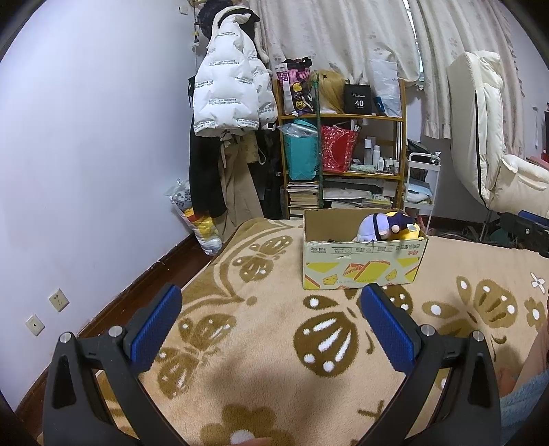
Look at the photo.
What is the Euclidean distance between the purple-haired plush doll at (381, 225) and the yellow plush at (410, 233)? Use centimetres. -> About 7.7 cm
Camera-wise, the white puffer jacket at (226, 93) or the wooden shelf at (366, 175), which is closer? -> The white puffer jacket
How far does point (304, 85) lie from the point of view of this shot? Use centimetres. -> About 94.0 cm
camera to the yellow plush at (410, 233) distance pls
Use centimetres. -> About 33.3 cm
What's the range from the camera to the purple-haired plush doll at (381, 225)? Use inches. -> About 12.7 in
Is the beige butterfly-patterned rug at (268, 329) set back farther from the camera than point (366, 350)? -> Yep
